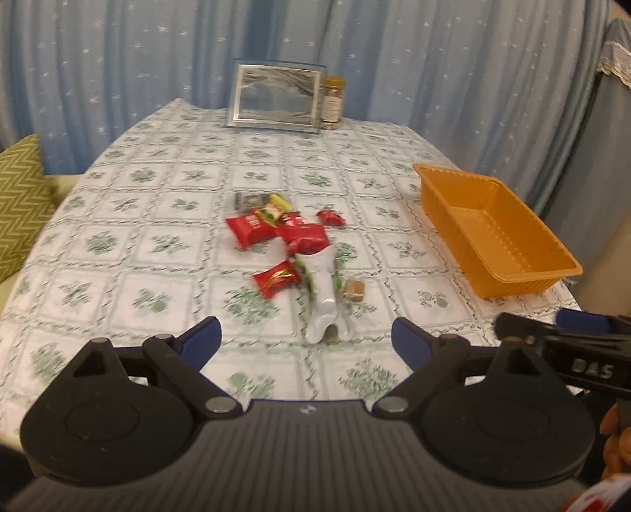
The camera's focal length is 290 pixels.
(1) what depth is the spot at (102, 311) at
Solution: Roughly 23.8 centimetres.
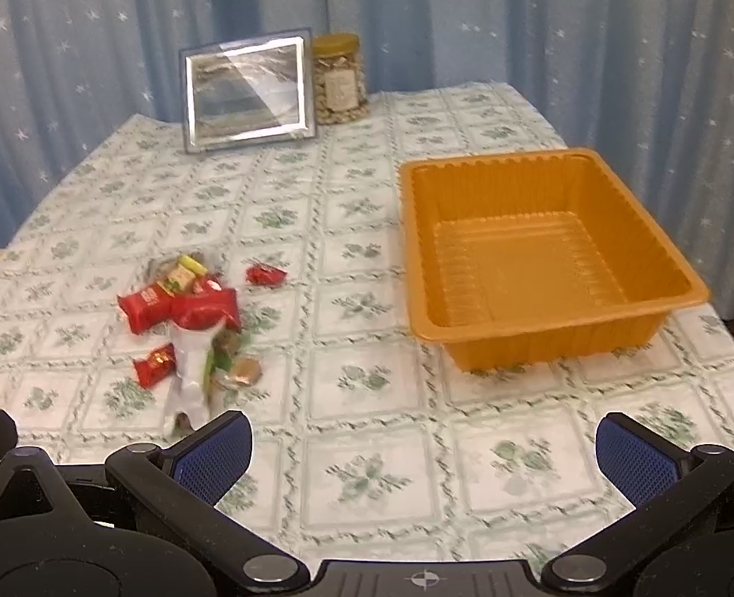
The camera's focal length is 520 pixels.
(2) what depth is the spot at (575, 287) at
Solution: Roughly 44.3 centimetres.
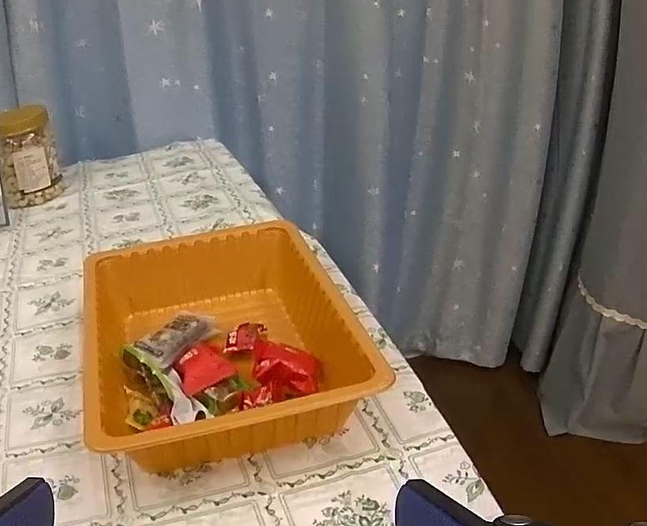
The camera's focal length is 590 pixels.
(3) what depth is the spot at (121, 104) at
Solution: Roughly 101.3 centimetres.
